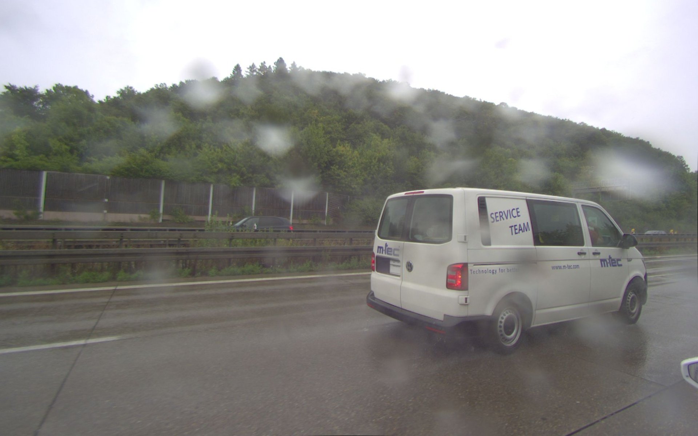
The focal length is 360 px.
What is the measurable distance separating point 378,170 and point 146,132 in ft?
88.1

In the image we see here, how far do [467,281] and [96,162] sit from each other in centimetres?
3424

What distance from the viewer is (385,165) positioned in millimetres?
44909

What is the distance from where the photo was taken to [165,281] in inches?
320

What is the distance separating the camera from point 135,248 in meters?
8.87

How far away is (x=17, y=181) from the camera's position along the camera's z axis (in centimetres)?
2646

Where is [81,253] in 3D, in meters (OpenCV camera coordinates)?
(-6.27, 0.72, 8.30)

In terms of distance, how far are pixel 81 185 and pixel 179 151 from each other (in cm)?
855

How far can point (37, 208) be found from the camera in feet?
88.7

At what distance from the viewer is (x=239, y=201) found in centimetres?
3465

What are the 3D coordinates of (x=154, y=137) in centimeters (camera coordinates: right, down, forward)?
(-2065, -841, 3754)

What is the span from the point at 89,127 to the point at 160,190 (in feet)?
37.1

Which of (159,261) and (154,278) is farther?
(159,261)

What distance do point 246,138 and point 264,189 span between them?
5.22 meters

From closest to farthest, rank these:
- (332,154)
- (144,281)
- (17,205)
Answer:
(144,281)
(17,205)
(332,154)

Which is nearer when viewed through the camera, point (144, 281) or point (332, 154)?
point (144, 281)

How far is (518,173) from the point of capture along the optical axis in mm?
62242

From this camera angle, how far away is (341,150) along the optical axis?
41113 millimetres

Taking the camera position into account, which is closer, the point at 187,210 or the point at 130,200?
the point at 130,200

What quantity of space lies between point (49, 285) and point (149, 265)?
2.05 meters

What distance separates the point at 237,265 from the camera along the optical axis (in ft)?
32.5

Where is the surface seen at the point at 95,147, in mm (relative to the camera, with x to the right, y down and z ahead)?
(-24661, -6757, 34424)

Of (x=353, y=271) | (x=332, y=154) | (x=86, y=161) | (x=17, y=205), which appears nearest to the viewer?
(x=353, y=271)
